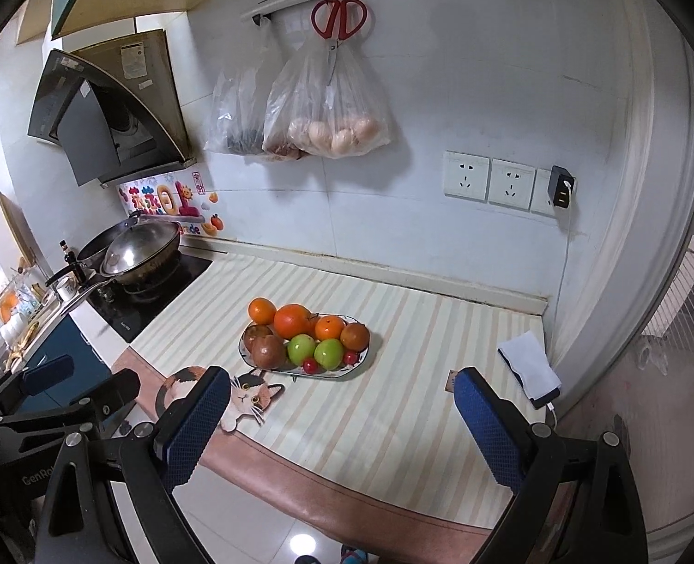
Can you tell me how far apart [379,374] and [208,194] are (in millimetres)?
736

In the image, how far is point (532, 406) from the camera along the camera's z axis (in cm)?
40.8

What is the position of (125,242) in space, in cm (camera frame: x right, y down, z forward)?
(-67.8, -12.6, 68.0)

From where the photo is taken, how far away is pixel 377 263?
71.4 cm

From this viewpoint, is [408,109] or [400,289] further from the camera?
[400,289]

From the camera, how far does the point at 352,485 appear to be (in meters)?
0.355

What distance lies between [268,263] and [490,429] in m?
0.824

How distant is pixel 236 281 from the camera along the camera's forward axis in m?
0.796

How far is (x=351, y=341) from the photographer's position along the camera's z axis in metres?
0.517

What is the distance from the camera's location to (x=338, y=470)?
378 millimetres

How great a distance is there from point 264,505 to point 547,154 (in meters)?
1.424

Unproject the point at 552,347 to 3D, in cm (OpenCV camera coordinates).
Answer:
(46.6, 14.3, 51.0)

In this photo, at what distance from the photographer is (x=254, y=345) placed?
1.647 feet

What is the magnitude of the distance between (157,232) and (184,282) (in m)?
0.189

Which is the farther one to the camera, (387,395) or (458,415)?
(387,395)

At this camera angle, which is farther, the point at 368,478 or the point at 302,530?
the point at 302,530

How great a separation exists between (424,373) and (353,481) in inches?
9.42

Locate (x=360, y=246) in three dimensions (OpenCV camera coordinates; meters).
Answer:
(0.033, -0.088, 0.703)

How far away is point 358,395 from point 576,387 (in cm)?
52.7

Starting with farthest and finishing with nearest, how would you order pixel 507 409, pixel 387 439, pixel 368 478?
pixel 387 439 → pixel 368 478 → pixel 507 409

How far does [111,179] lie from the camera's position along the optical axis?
86.7 cm

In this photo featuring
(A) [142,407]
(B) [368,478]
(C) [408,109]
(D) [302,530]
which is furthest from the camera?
(D) [302,530]

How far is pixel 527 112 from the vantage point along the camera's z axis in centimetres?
35.2
